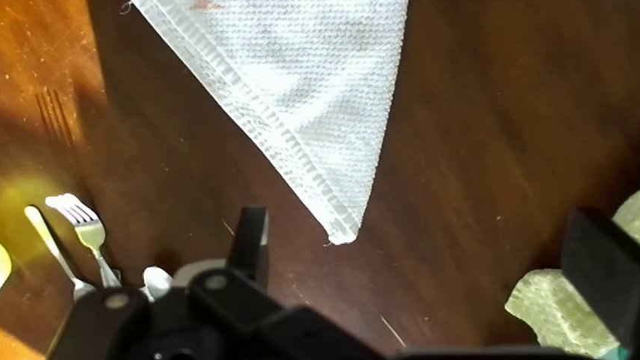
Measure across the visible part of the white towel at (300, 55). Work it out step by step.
True span ≈ 17.9 cm
Endpoints: (162, 37), (396, 69)
Span in the image = √((396 - 162)² + (69 - 37)²) = 236 px
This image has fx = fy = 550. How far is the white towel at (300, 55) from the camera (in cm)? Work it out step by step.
Depth = focal length × true span / span in the image = 550 × 17.9 / 236 = 41.7 cm
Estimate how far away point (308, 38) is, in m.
0.410
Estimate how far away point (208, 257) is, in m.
0.511
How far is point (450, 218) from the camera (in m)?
0.462
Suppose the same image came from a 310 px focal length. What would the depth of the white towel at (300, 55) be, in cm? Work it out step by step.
Depth = focal length × true span / span in the image = 310 × 17.9 / 236 = 23.5 cm
